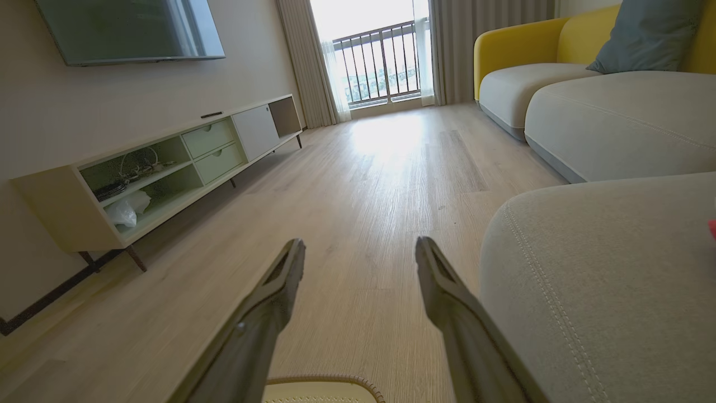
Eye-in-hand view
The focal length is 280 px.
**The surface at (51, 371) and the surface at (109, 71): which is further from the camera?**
The surface at (109, 71).

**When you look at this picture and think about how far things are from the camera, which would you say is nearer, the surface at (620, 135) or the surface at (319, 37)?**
The surface at (620, 135).

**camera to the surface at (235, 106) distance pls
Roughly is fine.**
About 238 cm.

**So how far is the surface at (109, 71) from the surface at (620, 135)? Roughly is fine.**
About 221 cm.

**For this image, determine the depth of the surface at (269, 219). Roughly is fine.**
About 139 cm.

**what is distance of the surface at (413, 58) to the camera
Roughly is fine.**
About 333 cm.

